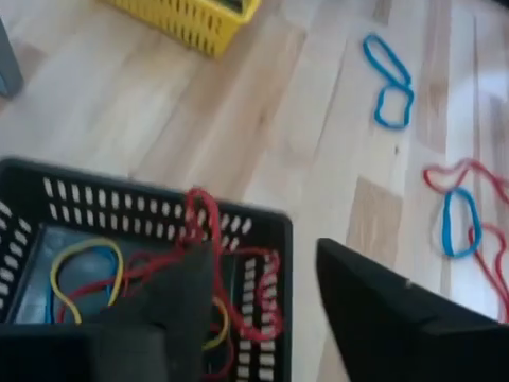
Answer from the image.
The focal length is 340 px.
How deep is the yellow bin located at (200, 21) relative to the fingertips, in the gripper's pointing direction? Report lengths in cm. 20.3
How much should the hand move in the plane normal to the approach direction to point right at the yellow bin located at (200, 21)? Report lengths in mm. left: 40 and up: 91
